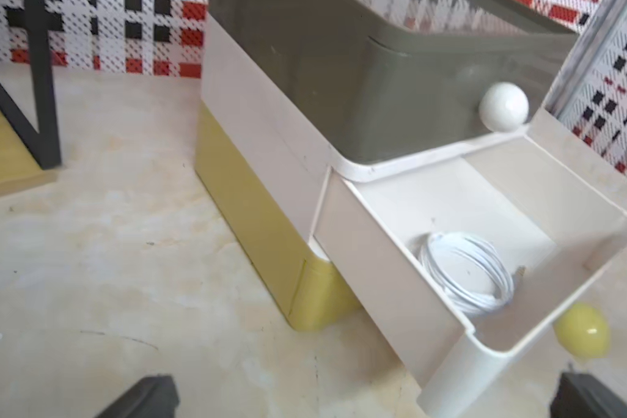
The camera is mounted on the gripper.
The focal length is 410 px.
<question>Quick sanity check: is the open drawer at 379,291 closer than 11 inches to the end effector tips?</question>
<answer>Yes.</answer>
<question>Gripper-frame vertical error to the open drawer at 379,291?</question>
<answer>Down 2.6 inches.</answer>
